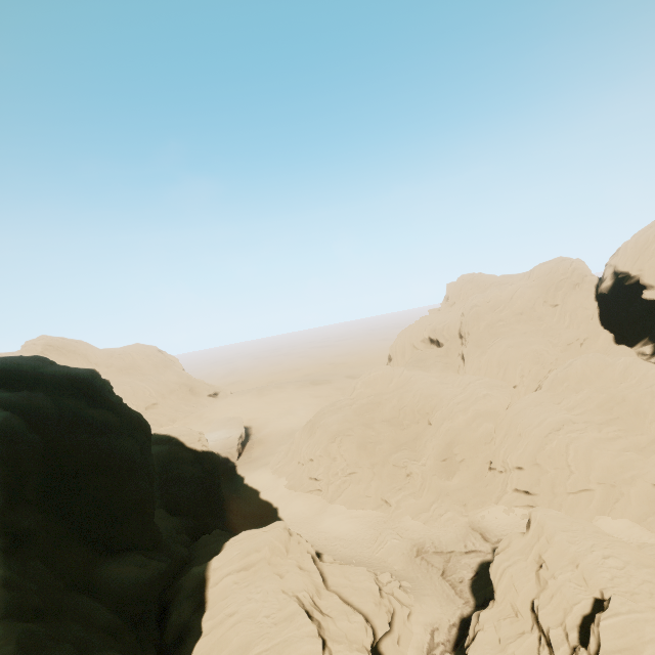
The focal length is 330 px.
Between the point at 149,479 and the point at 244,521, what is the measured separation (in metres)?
18.9

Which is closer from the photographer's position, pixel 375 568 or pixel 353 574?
pixel 353 574

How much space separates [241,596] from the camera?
2048 cm

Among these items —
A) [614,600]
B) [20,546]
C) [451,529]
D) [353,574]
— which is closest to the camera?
[614,600]

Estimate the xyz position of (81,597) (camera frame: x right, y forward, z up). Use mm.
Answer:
(-13833, 18406, -15156)

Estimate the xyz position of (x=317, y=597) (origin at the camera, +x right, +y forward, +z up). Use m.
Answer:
(-0.62, 20.86, -17.18)

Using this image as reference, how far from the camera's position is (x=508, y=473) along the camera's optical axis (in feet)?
129

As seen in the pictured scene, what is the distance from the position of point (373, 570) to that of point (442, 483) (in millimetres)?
13510

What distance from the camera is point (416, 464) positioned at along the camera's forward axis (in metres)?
42.5

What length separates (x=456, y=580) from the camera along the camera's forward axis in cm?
3089

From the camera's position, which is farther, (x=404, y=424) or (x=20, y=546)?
(x=404, y=424)

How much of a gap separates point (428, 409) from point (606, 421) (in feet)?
65.1

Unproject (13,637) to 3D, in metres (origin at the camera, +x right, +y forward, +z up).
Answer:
(-12.29, 12.84, -12.13)

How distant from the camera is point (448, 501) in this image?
39.6 m

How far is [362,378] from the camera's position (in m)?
53.9

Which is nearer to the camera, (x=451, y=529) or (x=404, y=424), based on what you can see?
(x=451, y=529)

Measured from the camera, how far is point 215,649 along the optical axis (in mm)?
18312

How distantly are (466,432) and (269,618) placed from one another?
31133mm

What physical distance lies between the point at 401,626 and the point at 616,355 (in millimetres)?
44600

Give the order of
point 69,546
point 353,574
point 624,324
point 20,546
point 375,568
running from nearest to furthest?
point 20,546
point 69,546
point 353,574
point 375,568
point 624,324

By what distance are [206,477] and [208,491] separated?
71.9 inches

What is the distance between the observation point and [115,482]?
86.3ft

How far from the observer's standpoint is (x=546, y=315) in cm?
5512
